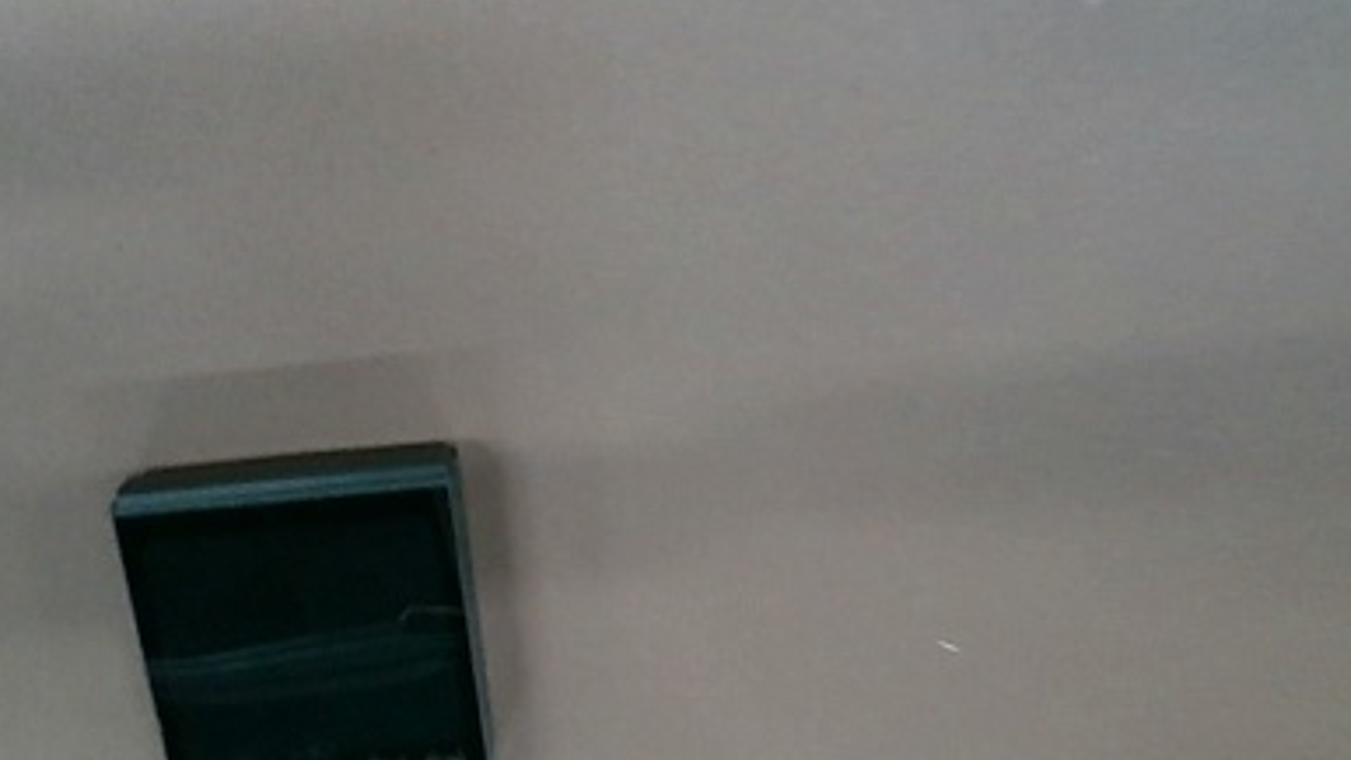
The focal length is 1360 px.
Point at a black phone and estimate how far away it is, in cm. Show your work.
Pixel: (306, 625)
Endpoints: (144, 656), (479, 623)
Span in the image = √((479 - 144)² + (656 - 623)²) = 337 px
True span ≈ 7.0 cm
Depth = focal length × true span / span in the image = 1360 × 7.0 / 337 = 28.2 cm
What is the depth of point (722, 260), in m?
0.281
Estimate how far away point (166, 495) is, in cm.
27.7
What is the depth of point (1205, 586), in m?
0.304
